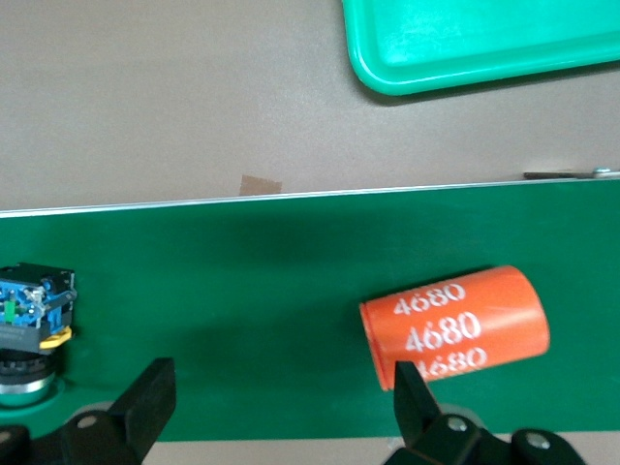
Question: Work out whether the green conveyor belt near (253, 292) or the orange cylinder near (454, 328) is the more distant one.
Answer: The green conveyor belt

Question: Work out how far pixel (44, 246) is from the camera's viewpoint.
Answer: Around 210 millimeters

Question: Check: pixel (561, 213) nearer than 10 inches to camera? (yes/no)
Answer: Yes

